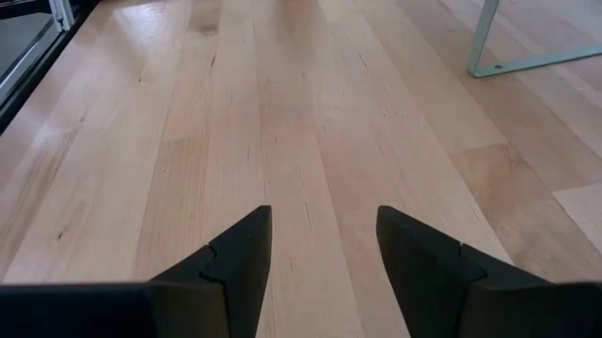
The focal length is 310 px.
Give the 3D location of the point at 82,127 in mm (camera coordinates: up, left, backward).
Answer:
(42, 224, -313)

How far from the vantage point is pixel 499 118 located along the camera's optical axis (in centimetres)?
24.5

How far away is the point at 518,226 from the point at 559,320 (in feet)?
0.583

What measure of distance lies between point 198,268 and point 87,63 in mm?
458

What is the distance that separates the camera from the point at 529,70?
0.278m

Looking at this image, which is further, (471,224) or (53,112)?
(53,112)

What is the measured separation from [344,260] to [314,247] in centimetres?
2.1

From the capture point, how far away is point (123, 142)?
28.9 cm

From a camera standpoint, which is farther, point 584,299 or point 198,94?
point 198,94

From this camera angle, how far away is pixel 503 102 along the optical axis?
0.256 metres

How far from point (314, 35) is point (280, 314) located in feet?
1.031

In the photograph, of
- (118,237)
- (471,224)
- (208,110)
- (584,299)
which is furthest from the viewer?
(208,110)

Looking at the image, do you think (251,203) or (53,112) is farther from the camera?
(53,112)

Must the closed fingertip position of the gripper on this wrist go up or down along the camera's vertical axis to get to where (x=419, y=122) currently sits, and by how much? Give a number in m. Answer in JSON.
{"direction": "up", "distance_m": 0.056}

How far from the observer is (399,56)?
0.318 m

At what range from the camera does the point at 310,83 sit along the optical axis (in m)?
0.308

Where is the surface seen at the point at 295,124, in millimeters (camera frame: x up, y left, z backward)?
(39, 3, -273)

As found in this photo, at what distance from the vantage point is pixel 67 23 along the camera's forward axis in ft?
1.584

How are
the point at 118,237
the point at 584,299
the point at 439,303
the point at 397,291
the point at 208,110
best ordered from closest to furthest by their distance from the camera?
the point at 584,299 < the point at 439,303 < the point at 397,291 < the point at 118,237 < the point at 208,110

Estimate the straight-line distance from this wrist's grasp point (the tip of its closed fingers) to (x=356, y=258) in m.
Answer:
0.091

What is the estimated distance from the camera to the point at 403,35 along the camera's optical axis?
342mm

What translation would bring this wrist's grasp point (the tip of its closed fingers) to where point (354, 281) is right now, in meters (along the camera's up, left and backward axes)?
(-0.049, -0.022, -0.071)

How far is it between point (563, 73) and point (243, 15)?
377 millimetres

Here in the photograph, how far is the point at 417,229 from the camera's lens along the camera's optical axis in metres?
0.085

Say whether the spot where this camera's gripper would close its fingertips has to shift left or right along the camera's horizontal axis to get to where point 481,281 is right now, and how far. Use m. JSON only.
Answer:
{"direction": "right", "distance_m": 0.025}

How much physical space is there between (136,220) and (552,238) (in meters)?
0.278

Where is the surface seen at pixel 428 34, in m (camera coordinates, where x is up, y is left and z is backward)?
(0.148, -0.143, -0.337)
